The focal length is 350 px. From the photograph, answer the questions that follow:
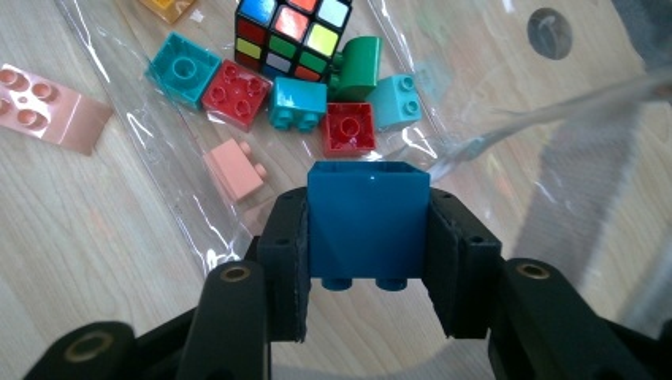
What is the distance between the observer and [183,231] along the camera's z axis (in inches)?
8.35

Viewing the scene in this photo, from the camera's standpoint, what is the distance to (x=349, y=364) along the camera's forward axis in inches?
9.11

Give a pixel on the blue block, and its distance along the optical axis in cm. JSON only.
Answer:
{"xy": [368, 227], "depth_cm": 8.8}

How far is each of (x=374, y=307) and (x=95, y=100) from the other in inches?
8.59

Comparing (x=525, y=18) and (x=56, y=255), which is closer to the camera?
(x=56, y=255)

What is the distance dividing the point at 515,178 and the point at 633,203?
12.8 cm

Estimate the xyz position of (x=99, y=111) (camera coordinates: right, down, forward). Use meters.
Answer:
(-0.137, -0.046, 0.199)

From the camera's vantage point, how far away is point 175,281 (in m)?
0.209

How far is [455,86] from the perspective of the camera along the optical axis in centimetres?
27.2

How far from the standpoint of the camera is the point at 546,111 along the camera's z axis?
293 mm

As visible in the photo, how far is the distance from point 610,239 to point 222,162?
32.8 centimetres

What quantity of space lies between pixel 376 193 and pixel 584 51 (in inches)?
13.24

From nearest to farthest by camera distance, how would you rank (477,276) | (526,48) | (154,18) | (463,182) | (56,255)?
(477,276) < (56,255) < (154,18) < (463,182) < (526,48)

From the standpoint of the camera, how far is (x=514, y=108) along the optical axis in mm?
285

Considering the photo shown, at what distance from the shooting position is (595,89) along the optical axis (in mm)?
309

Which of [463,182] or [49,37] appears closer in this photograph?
[49,37]

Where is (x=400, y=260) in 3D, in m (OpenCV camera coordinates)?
(0.017, 0.018, 0.089)

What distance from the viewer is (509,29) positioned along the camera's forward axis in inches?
11.46
